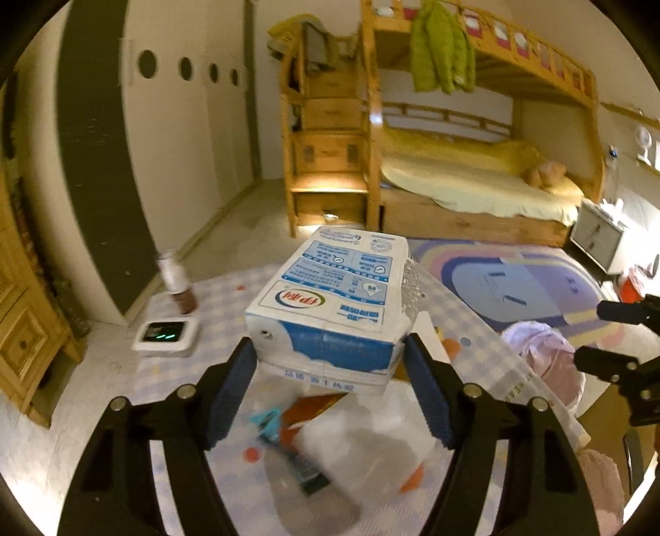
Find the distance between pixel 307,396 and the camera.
Approximately 19.7 cm.
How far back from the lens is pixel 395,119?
Approximately 213.3 cm.
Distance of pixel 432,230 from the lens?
Approximately 132.7 cm.
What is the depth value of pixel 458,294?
Approximately 97.5 cm.
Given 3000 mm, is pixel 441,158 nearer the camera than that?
Yep.
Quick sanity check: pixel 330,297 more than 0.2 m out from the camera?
Nope.
